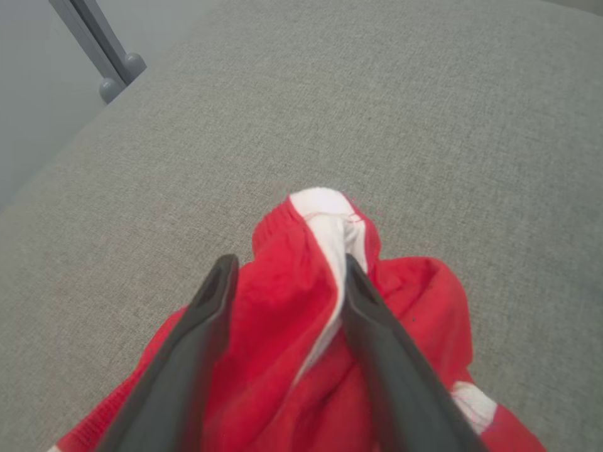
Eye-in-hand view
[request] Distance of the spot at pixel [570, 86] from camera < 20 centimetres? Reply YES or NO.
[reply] NO
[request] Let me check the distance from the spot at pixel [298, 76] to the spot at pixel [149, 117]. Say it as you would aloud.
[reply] Thirteen centimetres
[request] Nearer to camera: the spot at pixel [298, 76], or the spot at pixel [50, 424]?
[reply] The spot at pixel [50, 424]
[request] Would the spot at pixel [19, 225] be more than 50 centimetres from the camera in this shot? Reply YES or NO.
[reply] NO
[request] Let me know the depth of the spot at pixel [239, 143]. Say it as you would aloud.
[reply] Twenty-three centimetres
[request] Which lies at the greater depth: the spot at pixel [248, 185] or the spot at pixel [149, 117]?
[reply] The spot at pixel [149, 117]
